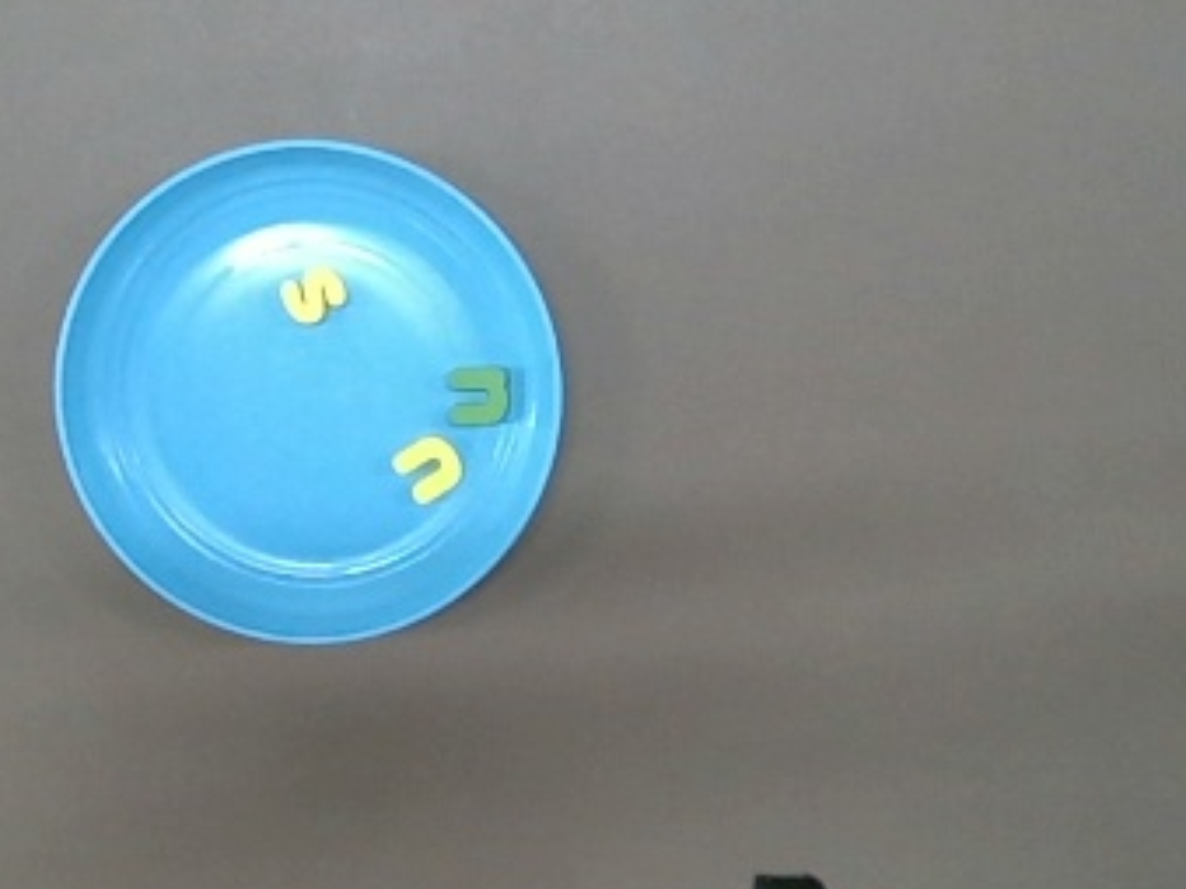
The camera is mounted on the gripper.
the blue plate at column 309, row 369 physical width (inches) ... 7.7
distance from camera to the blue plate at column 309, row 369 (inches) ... 21.4
